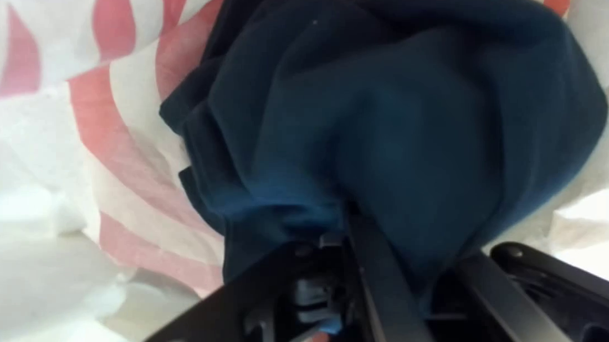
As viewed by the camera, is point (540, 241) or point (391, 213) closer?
point (391, 213)

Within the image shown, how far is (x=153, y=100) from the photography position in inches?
7.33

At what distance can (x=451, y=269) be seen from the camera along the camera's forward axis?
112 millimetres

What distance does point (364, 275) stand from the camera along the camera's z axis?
9.8 centimetres

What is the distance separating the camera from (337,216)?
5.34 inches

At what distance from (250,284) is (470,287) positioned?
0.054 meters

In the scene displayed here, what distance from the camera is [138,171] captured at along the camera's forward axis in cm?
20.3

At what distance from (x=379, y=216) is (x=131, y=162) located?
5.42 inches

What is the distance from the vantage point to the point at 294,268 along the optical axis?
0.362 feet

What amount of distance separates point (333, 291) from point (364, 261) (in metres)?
0.024

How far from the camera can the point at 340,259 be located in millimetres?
125

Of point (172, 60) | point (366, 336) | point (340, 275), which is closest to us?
point (366, 336)

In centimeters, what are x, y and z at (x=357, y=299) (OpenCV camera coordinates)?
(1.2, 3.0, 9.6)

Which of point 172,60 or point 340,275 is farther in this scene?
point 172,60

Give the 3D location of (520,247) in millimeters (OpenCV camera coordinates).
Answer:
(65, 23, 123)

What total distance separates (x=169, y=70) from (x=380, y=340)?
0.147m

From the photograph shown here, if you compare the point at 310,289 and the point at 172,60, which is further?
the point at 172,60

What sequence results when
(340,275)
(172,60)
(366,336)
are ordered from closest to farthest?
(366,336), (340,275), (172,60)

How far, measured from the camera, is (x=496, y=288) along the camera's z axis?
0.096 meters

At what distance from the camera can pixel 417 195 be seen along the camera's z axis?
0.109 meters

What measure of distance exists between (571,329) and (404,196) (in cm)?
5.4

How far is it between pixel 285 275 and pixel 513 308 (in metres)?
0.054

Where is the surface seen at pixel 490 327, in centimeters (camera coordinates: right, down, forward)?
(4.0, 3.4, 8.8)
